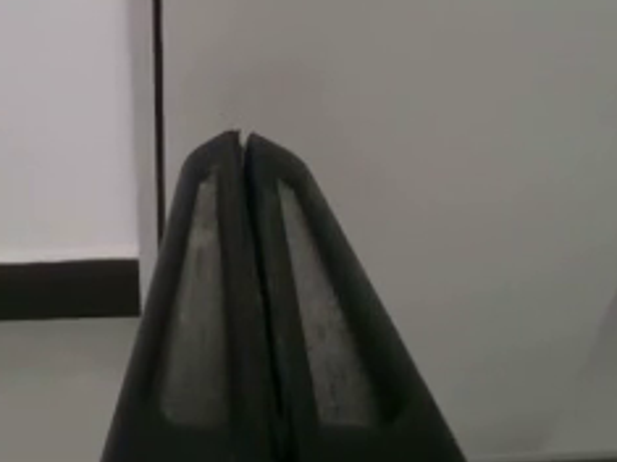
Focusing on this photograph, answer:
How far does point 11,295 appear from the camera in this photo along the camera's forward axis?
2.335ft

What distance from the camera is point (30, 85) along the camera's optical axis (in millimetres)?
594

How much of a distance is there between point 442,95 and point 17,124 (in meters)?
0.38

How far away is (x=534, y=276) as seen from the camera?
0.43 m

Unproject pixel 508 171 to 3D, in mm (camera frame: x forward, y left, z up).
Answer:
(383, -83, 25)

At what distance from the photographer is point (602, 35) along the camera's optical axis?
1.130 feet

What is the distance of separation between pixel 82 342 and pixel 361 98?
0.47 metres

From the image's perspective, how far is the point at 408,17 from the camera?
31.9 centimetres

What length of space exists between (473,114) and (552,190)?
0.206 feet

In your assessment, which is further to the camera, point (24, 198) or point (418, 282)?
point (24, 198)

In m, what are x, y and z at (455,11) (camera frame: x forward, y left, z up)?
(0.323, -0.052, 0.080)

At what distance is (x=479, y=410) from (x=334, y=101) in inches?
9.40

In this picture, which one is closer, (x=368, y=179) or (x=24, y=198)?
(x=368, y=179)

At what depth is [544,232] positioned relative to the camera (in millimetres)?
413

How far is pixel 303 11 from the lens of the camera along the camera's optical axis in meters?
0.31

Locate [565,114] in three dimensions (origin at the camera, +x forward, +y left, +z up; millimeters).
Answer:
(368, -103, 48)

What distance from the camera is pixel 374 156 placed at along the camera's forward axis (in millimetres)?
360

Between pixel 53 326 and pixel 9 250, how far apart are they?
8.7 centimetres

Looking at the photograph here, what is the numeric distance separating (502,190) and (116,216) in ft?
1.25

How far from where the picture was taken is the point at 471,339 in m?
0.46
